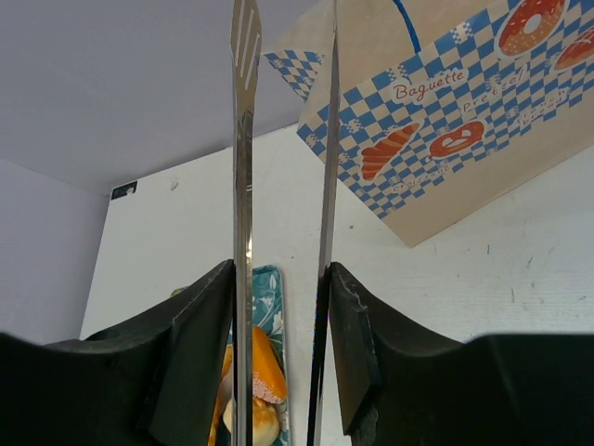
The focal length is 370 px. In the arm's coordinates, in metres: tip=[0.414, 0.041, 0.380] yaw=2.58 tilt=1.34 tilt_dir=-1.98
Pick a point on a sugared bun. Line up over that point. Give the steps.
Sugared bun: pixel (264, 427)
Where the gripper would land: (458, 347)
Gap right in the picture ≈ -0.242 m
Gap up in the picture ≈ -0.094 m
Picture right, in the arm's axes = (cos(yaw), sin(yaw)) = (cos(2.58), sin(2.58)) = (-0.846, 0.533)
Picture up, in the arm's axes = (-sin(yaw), cos(yaw)) = (-0.533, -0.846)
Move = gap right × picture right + gap up × picture up = -0.242 × (-0.846, 0.533) + (-0.094) × (-0.533, -0.846) = (0.255, -0.049) m
Goal = tip + move = (0.414, 0.041) + (0.255, -0.049) = (0.669, -0.008) m
Length of the move = √(0.255² + (-0.049)²) = 0.260 m
Lined up before moving (within 0.02 m)? 0.260 ≥ 0.02, so no
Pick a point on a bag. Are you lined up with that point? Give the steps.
Bag: pixel (455, 121)
Where the gripper would land: (458, 347)
Gap right in the picture ≈ 0.061 m
Gap up in the picture ≈ 0.167 m
Picture right, in the arm's axes = (cos(yaw), sin(yaw)) = (cos(2.58), sin(2.58)) = (-0.846, 0.533)
Picture up, in the arm's axes = (-sin(yaw), cos(yaw)) = (-0.533, -0.846)
Move = gap right × picture right + gap up × picture up = 0.061 × (-0.846, 0.533) + 0.167 × (-0.533, -0.846) = (-0.141, -0.109) m
Goal = tip + move = (0.414, 0.041) + (-0.141, -0.109) = (0.273, -0.068) m
Length of the move = √((-0.141)² + (-0.109)²) = 0.178 m
Lined up (within 0.02 m)? 0.178 ≥ 0.02, so no
